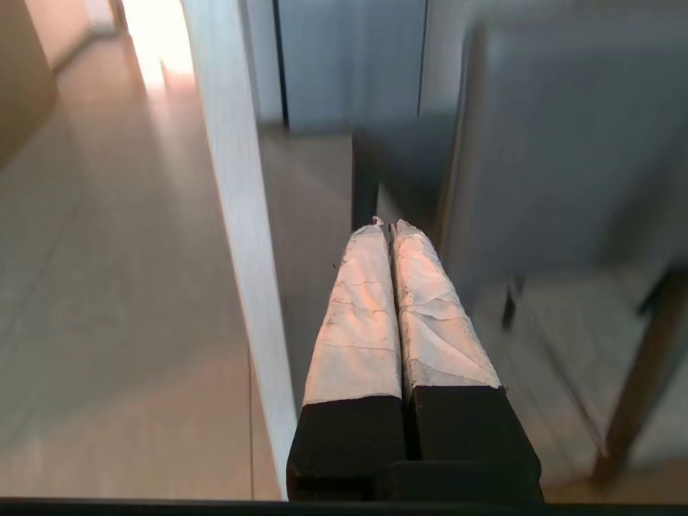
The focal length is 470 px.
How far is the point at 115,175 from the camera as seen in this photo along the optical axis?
184.1 centimetres

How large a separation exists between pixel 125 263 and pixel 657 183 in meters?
1.362

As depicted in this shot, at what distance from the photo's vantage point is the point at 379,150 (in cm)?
69.9

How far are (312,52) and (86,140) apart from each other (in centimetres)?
110.0

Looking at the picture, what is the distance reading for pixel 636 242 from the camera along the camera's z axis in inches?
19.17

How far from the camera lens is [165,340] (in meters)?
1.164

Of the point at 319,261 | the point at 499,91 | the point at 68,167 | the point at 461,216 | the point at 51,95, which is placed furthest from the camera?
the point at 51,95

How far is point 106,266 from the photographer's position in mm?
1393

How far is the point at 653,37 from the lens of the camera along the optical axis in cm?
35.4

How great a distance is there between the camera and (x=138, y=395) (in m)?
1.032

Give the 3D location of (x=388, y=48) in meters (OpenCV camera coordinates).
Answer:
(0.192, -0.911, 2.027)

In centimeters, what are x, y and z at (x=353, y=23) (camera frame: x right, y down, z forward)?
(4.1, -97.7, 194.1)

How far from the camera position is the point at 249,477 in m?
0.883

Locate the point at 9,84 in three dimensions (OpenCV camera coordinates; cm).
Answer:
(-151.6, -78.5, 210.7)

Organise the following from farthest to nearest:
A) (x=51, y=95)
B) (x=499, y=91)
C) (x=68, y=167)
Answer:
(x=51, y=95) → (x=68, y=167) → (x=499, y=91)

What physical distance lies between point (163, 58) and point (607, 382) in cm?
313.3

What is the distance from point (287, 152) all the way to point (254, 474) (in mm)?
1423

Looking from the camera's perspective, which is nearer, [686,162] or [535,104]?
[535,104]

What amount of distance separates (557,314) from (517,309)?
103mm

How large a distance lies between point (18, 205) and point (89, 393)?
1.017 m

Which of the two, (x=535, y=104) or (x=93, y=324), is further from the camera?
(x=93, y=324)

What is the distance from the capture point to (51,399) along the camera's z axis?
102.4cm

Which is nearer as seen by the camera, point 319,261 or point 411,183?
point 411,183
